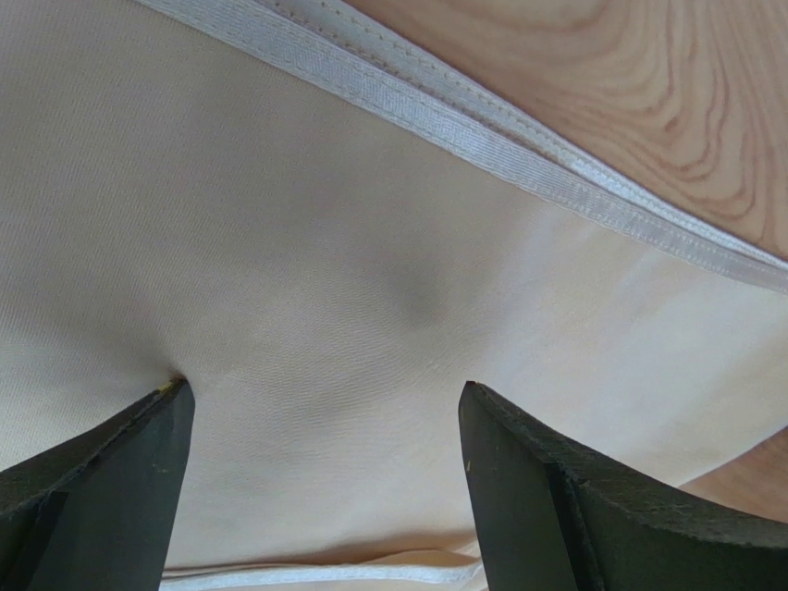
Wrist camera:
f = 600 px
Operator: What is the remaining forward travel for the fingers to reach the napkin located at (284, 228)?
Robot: about 2.1 centimetres
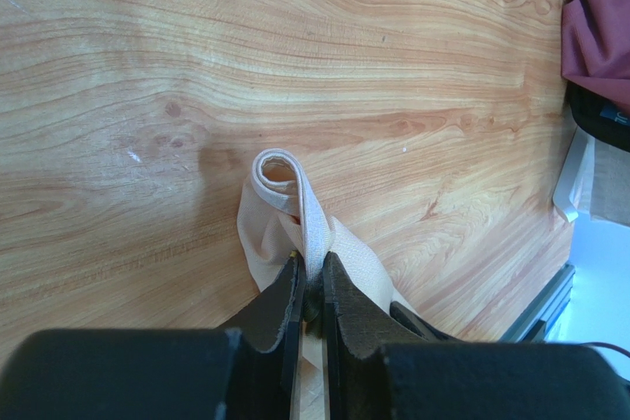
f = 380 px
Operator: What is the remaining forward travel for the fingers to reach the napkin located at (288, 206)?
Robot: about 1.1 centimetres
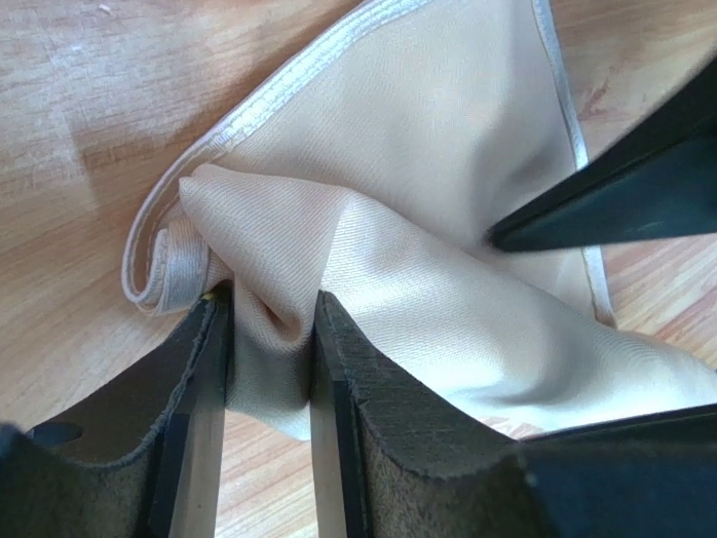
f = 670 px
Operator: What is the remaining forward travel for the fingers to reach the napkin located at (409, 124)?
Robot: about 6.2 centimetres
